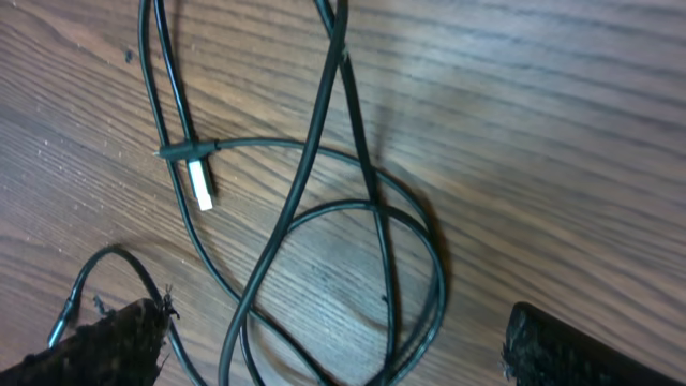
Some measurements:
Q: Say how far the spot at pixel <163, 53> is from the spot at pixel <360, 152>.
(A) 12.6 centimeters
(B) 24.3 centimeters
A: (A) 12.6 centimeters
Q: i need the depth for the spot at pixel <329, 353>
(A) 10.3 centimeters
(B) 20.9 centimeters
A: (B) 20.9 centimeters
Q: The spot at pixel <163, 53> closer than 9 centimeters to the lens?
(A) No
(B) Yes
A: (A) No
